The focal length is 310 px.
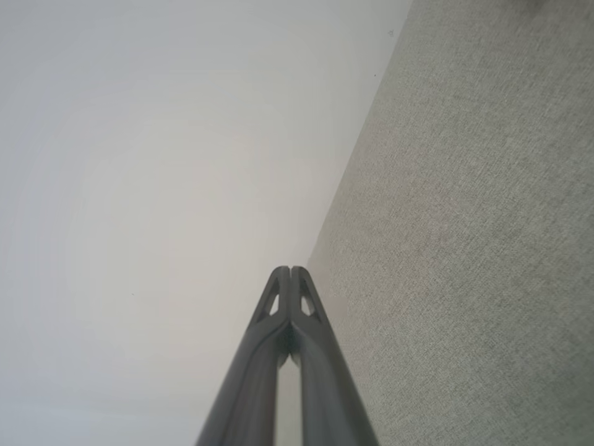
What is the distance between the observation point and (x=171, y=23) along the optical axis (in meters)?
0.421

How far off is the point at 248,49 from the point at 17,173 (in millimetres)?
427

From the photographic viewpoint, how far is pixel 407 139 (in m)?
0.258

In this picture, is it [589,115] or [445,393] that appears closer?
[589,115]

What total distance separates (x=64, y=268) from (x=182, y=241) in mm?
233

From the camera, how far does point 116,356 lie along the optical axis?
0.663 m

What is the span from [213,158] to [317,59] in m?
0.234

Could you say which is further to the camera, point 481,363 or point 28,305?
point 28,305

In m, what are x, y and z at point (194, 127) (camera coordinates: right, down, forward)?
(-0.166, -0.154, 0.491)

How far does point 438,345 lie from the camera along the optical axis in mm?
183

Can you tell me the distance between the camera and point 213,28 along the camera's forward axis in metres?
0.435

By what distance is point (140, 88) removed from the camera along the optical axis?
0.452 metres

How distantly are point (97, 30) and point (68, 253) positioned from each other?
1.271ft

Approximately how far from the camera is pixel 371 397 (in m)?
0.234

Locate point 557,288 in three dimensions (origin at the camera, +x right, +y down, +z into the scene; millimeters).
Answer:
(109, 27, 128)

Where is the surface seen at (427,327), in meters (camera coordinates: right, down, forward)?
(0.082, 0.066, 0.193)

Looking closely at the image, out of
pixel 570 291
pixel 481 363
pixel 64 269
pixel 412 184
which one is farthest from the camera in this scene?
pixel 64 269

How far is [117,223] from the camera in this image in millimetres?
539

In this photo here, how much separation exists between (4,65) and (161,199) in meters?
0.285

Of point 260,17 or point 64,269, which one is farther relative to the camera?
point 64,269

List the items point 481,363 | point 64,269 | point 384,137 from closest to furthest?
point 481,363 < point 384,137 < point 64,269

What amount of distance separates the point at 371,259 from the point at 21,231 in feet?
1.999

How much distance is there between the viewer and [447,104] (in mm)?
215
